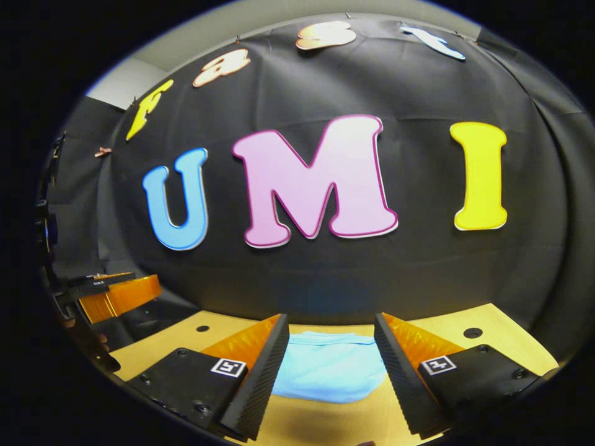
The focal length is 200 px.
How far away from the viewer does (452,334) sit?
0.293 metres

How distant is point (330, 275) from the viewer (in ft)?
1.437

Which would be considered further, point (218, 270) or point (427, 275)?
point (218, 270)

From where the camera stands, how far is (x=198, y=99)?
0.474 metres

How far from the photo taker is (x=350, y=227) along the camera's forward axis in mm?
405

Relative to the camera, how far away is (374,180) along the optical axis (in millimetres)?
382

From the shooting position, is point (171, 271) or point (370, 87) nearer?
point (370, 87)

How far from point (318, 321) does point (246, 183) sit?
45.3cm

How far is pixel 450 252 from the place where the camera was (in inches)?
13.86

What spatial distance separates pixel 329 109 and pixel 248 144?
212mm

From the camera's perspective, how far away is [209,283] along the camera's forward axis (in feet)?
1.799

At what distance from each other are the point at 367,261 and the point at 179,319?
715 mm

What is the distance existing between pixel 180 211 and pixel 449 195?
690 millimetres

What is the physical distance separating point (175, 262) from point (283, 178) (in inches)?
18.28

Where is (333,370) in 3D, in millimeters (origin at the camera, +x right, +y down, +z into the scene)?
(57, 344, 296)

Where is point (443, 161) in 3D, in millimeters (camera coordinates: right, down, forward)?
(313, -159, 332)

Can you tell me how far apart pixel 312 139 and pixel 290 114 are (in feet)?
0.326

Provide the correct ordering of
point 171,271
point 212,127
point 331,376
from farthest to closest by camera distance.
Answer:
point 171,271 > point 212,127 > point 331,376

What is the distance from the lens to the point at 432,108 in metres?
0.316

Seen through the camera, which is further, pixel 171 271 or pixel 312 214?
pixel 171 271

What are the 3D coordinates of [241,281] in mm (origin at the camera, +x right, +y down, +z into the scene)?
(-158, 179, 510)

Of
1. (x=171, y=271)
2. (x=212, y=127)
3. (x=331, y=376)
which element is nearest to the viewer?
(x=331, y=376)

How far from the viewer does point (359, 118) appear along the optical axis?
375mm
